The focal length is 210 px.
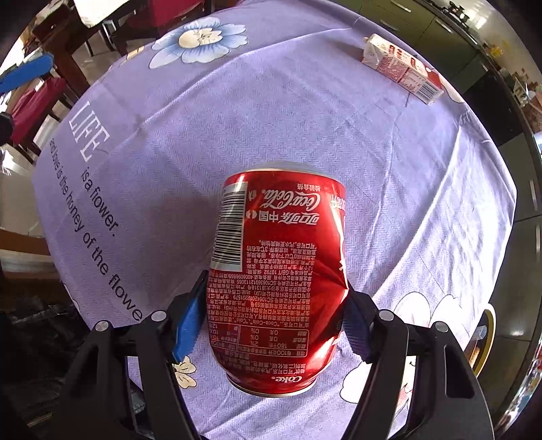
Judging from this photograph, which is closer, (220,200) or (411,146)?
(220,200)

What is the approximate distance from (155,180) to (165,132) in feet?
0.151

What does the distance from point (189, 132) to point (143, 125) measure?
0.175 ft

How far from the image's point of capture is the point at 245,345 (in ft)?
0.270

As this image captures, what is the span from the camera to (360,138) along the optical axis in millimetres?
165

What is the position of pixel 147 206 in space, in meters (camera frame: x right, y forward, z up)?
(-0.094, 0.141, 0.013)

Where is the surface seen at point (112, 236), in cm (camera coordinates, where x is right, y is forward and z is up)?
(-12.7, 13.5, -1.1)

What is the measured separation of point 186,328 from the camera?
0.246 ft

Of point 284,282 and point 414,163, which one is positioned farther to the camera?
point 414,163

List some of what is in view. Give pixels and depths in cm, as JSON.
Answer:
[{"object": "carton", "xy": [403, 72], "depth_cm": 16.8}, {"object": "dented red cola can", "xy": [278, 271], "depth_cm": 8.7}]

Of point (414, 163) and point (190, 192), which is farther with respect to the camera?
point (414, 163)

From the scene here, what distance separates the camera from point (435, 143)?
17.6cm

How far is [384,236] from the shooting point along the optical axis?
0.150 metres

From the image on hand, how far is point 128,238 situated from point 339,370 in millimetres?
196

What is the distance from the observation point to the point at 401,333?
0.199 ft

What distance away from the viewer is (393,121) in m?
0.173

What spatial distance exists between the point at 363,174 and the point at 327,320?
4.86 inches

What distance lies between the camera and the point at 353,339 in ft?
0.260
